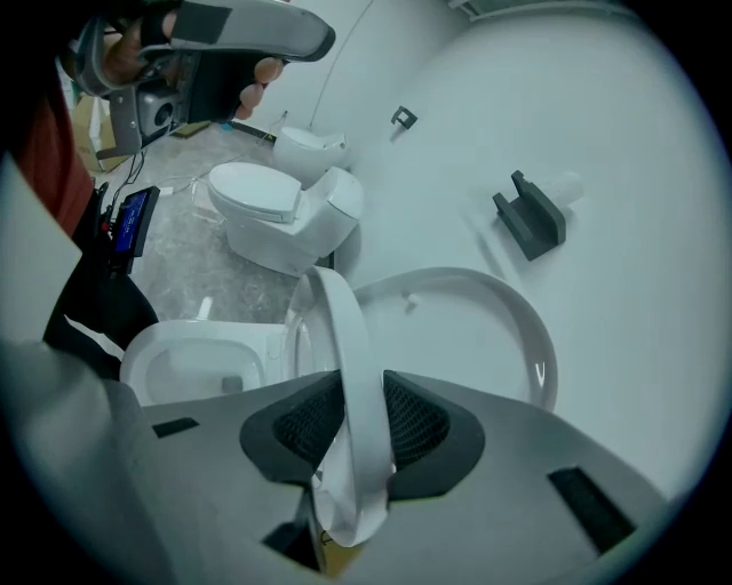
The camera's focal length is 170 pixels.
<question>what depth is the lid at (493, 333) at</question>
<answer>The distance from the camera to the lid at (493, 333) is 19.2 centimeters.</answer>
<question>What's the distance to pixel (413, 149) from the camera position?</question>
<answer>Pixel (413, 149) appears at a camera distance of 72.8 centimeters.</answer>
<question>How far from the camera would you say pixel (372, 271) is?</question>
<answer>Pixel (372, 271) is at a depth of 78.3 centimeters.</answer>
